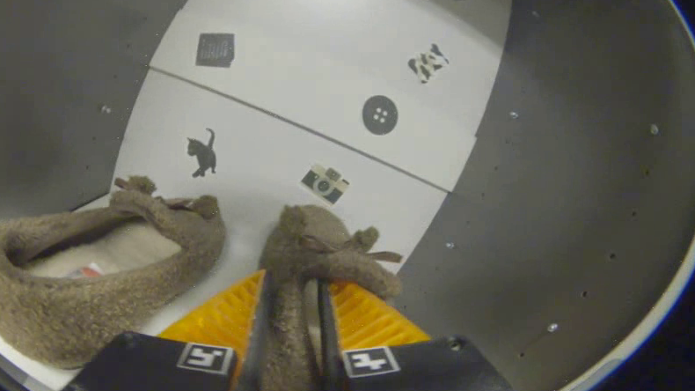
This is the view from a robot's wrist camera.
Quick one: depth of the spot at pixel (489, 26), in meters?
0.273 meters

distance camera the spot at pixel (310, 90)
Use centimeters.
25.4 centimeters

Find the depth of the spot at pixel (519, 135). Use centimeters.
23.3 centimeters

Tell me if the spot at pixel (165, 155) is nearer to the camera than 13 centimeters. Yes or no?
No

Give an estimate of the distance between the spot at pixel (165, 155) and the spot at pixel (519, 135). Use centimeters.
35.4 centimeters

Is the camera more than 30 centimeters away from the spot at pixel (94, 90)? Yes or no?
No

